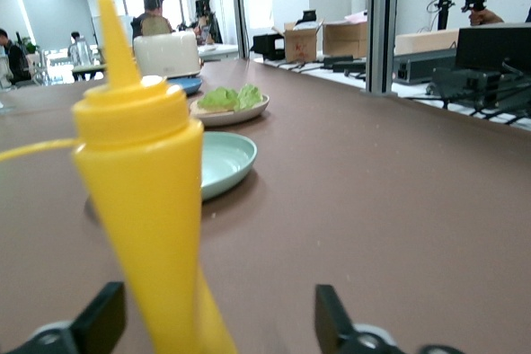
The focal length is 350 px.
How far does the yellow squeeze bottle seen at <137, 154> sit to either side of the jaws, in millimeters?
left 22 mm

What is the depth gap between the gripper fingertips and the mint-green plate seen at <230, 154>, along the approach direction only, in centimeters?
30 cm

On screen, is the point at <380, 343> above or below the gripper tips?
below

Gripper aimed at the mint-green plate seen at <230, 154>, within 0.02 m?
no

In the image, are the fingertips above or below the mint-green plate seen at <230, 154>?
below

